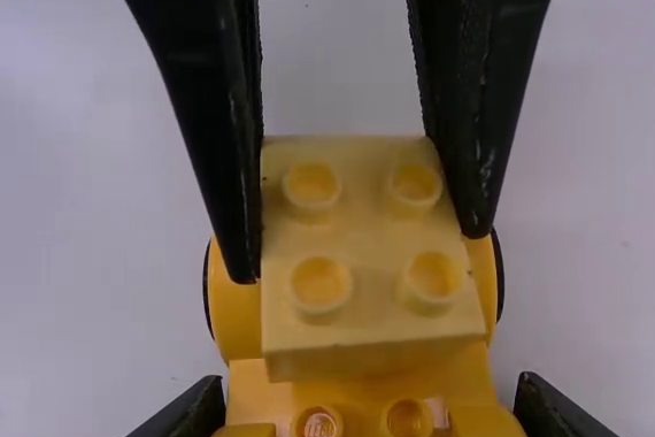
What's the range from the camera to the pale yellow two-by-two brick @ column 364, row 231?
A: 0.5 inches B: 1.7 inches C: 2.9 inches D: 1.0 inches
C
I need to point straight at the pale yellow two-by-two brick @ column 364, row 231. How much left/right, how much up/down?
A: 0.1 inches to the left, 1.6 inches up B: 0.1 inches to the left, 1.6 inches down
A
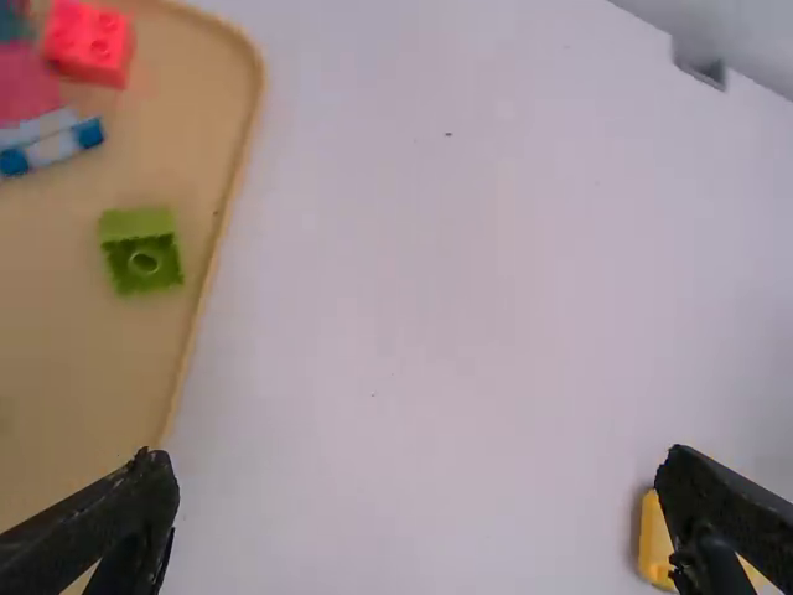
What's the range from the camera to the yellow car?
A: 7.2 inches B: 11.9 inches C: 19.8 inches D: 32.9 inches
B
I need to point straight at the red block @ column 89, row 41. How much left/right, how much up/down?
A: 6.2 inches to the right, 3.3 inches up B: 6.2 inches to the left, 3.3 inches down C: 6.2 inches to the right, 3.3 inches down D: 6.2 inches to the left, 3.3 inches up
D
